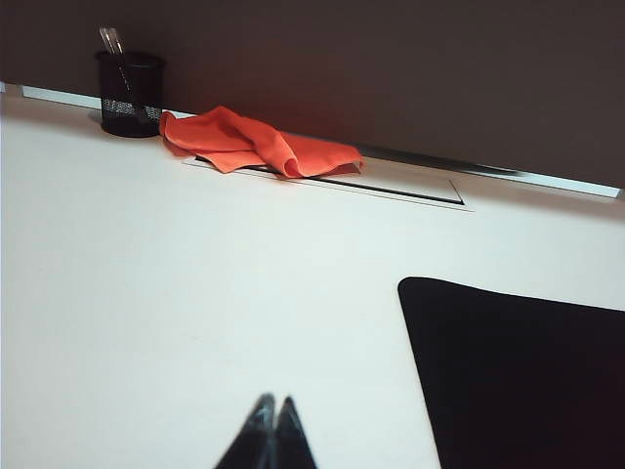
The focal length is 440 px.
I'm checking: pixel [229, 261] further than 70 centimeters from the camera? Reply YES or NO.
NO
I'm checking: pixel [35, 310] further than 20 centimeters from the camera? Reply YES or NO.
YES
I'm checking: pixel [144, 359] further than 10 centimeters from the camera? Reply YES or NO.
YES
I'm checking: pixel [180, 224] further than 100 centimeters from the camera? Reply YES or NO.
NO
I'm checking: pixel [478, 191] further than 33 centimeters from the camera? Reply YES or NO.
YES
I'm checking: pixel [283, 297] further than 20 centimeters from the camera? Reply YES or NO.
YES
